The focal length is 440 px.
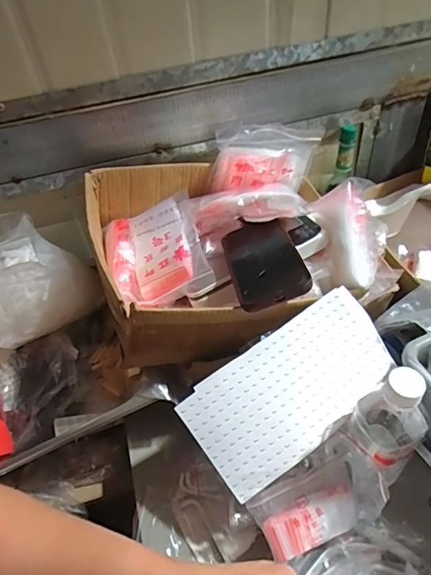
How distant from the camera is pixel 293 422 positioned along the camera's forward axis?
481 mm

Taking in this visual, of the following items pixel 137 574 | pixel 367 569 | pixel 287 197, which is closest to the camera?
pixel 137 574

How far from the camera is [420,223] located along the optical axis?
0.72 m

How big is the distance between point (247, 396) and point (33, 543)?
0.820ft

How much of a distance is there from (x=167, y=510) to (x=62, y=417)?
18.0 cm

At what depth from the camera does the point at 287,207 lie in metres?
0.57

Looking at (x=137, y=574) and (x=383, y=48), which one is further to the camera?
(x=383, y=48)

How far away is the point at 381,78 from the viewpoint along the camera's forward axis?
0.65 m

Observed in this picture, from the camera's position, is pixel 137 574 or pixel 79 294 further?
pixel 79 294

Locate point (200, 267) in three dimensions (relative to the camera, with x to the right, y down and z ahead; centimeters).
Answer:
(-1.9, -2.5, 53.9)

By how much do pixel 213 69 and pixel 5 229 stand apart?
1.098 feet

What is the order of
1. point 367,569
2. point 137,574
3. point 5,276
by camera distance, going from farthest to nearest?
point 5,276
point 367,569
point 137,574

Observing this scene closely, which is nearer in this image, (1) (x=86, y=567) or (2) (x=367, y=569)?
(1) (x=86, y=567)

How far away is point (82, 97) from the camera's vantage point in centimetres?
55.7

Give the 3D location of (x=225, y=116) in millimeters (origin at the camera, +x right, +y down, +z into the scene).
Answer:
(14, -243, 628)

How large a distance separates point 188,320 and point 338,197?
25.7 cm

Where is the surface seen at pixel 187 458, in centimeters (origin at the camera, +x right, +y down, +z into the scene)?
(-3.7, 22.6, 58.5)

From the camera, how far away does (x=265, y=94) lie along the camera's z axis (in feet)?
2.00

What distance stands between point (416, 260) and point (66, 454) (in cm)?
61.8

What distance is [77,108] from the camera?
56.8 cm

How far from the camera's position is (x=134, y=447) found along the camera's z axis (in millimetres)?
609

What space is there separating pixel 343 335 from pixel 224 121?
34.5 centimetres

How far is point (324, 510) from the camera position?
0.48 metres
